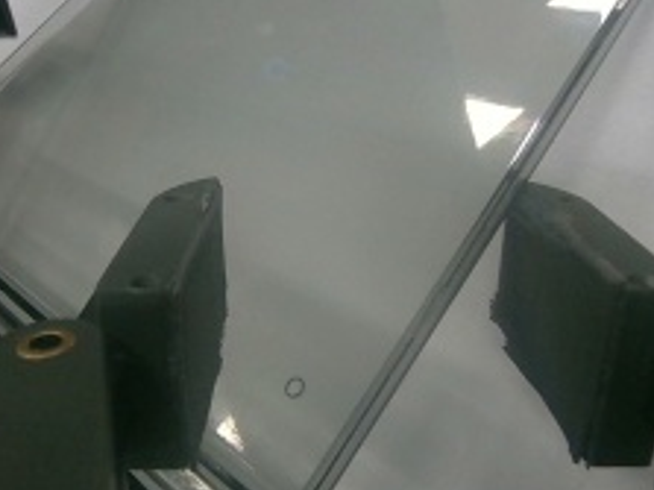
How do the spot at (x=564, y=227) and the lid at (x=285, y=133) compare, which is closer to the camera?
The spot at (x=564, y=227)
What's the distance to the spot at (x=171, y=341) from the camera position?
7.1 centimetres
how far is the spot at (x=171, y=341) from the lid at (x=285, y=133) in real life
9.6 centimetres
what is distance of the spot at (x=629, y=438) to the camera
7.4 centimetres
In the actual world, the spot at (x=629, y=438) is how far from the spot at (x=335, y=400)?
5.2 centimetres
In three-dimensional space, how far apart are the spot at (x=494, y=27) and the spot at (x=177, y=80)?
9.9 centimetres
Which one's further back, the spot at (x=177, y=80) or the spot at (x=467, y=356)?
The spot at (x=177, y=80)
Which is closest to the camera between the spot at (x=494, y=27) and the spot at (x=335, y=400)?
The spot at (x=335, y=400)
